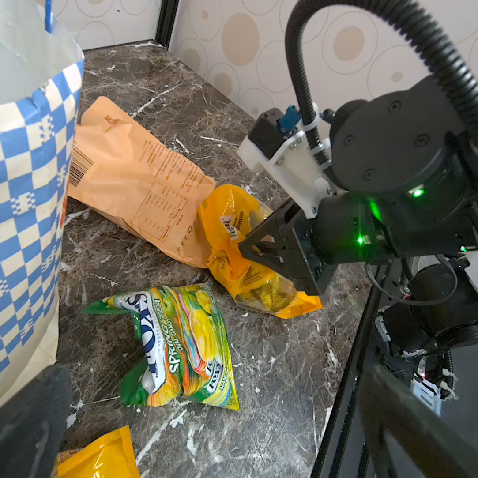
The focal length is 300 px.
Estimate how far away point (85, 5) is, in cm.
60.8
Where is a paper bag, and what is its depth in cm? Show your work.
Pixel: (136, 181)
Opposite edges: (123, 227), (169, 149)
Apparent span = √((169 − 123)² + (227 − 149)²) = 91 px
Physical span ≈ 12.6 cm
Depth = focal length × physical span ÷ apparent span = 300 × 12.6 ÷ 91 = 41.5 cm
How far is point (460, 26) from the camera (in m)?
0.494
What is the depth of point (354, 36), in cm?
58.2
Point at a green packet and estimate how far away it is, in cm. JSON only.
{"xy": [183, 366], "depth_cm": 26.3}
